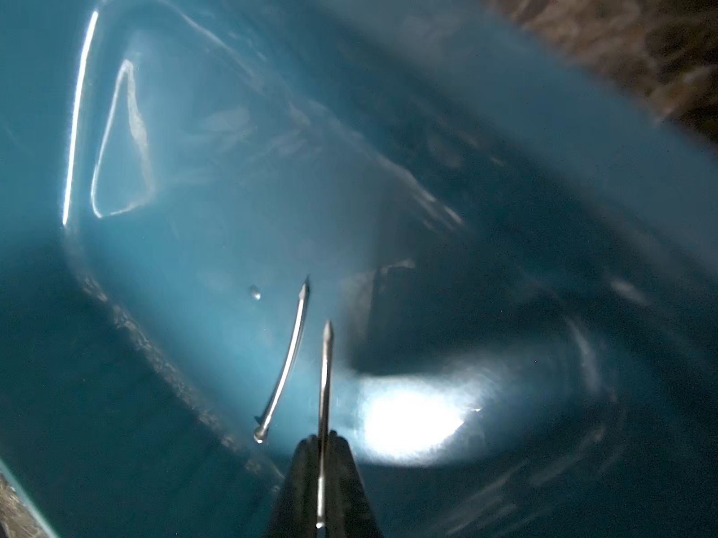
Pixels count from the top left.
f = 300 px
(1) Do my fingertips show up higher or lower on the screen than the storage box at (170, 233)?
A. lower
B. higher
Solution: A.
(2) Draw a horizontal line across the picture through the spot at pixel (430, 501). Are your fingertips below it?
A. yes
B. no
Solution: B.
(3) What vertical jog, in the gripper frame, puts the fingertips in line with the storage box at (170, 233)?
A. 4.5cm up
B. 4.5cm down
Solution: A.
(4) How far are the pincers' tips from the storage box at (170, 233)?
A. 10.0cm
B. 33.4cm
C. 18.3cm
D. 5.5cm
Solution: A.
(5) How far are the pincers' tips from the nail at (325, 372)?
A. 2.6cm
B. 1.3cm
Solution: A.
